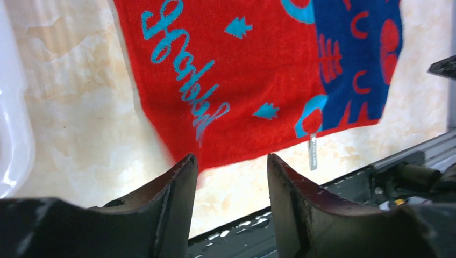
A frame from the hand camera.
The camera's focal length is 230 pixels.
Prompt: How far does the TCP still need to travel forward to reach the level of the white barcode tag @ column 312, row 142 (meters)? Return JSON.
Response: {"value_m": 0.141}

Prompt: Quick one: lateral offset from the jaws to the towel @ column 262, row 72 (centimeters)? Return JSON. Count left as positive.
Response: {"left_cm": -4.0}

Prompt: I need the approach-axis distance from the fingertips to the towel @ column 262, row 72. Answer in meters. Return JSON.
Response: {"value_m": 0.175}

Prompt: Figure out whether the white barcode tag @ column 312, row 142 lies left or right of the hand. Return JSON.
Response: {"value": "right"}

